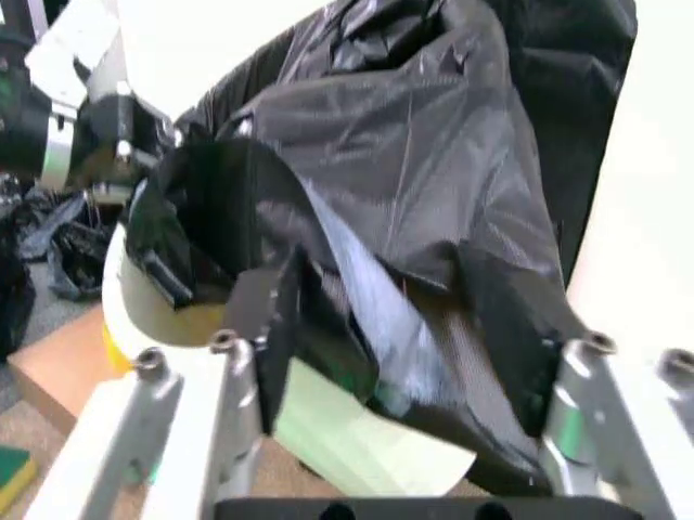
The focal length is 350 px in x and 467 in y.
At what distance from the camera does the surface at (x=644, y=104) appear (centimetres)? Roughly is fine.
32cm.
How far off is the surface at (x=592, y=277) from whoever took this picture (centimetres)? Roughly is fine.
38cm.
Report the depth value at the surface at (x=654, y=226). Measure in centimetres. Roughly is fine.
34cm.
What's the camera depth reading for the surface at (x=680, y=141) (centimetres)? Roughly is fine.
32cm.
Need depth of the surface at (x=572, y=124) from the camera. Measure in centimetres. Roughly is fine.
32cm.
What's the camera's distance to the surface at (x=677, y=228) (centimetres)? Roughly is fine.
34cm.
